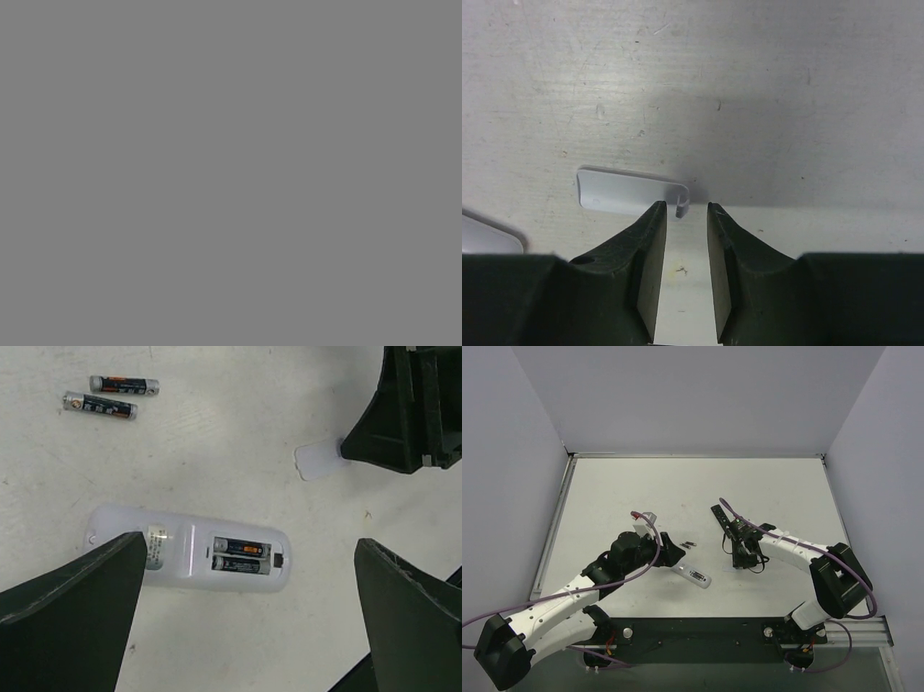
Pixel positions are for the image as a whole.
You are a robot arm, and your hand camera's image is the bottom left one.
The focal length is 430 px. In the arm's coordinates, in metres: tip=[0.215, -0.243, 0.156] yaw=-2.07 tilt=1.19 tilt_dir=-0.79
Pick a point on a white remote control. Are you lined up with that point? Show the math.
White remote control: at (188, 553)
Where the gripper would land, going straight down: (121, 563)
Gap right in the image ≈ 0.034 m
Gap up in the image ≈ 0.006 m
Image right, in the arm's axes = (cos(yaw), sin(yaw)) = (cos(-2.07), sin(-2.07)) = (-0.479, -0.878)
Image up, in the arm's axes = (-sin(yaw), cos(yaw)) = (0.878, -0.479)
Move = gap right × image right + gap up × image up = 0.034 × (-0.479, -0.878) + 0.006 × (0.878, -0.479) = (-0.011, -0.033) m
Target = tip + move = (0.215, -0.243) + (-0.011, -0.033) = (0.204, -0.276) m
Distance to move = √((-0.011)² + (-0.033)²) = 0.035 m
Lined up (within 0.02 m)? 0.035 ≥ 0.02, so no
